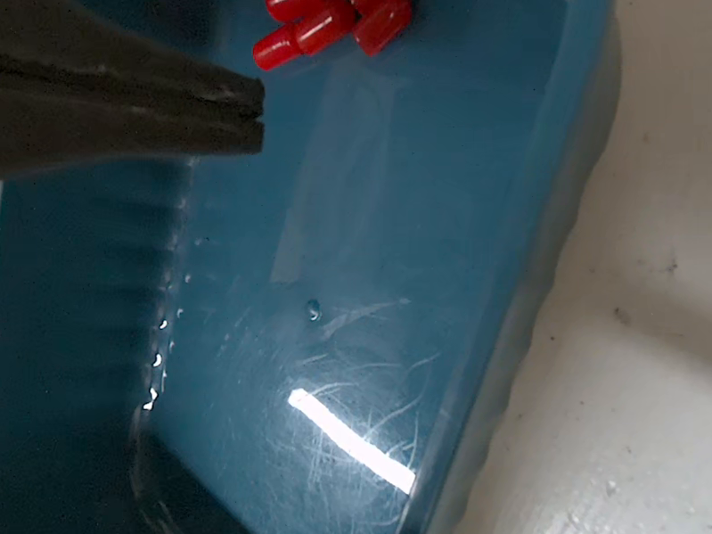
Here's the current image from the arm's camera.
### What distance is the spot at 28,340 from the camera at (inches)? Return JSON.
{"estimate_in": 8.1}

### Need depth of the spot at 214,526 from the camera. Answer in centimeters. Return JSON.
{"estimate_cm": 21.5}

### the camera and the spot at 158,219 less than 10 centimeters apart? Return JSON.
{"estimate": false}

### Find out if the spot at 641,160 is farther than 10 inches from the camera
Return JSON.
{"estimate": false}

